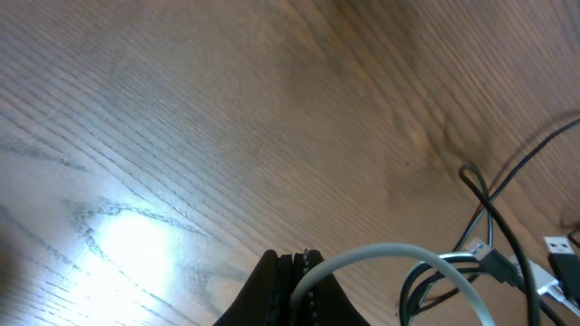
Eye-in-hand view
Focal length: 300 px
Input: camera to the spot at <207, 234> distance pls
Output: I'd say 10.2 in.
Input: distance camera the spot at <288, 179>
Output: I'd say 10.4 in.
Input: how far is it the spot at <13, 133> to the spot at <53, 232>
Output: About 3.1 in.
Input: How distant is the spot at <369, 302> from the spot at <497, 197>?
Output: It comes to 7.4 in.
